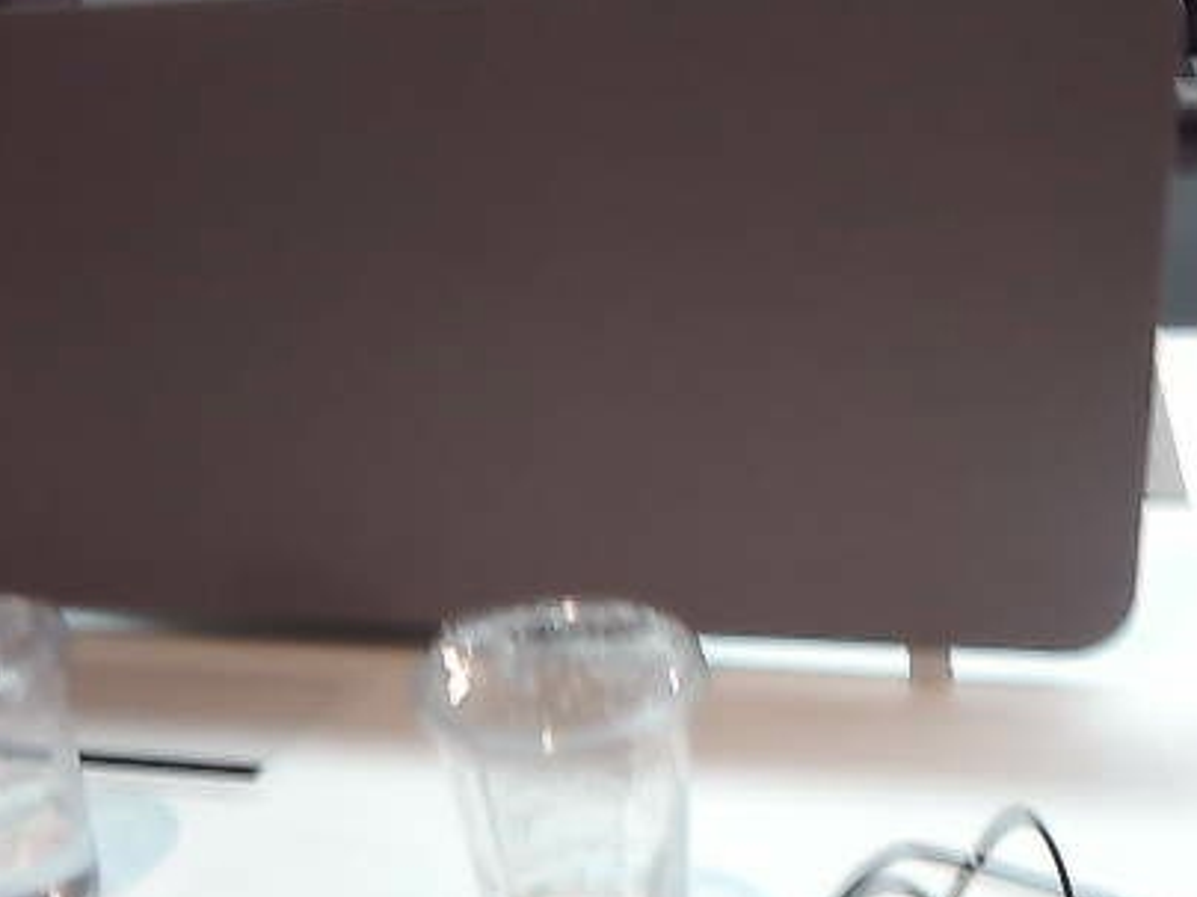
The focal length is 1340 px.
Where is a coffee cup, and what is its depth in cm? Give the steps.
Location: (573, 824)
Edges: (466, 836), (688, 836)
Apparent size = 688 − 466 = 222 px
Real size ≈ 7.3 cm
Distance from the camera = focal length × real size ÷ apparent size = 1340 × 7.3 ÷ 222 = 44.1 cm
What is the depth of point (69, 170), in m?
0.676
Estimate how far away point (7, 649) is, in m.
0.528
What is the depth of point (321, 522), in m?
0.748
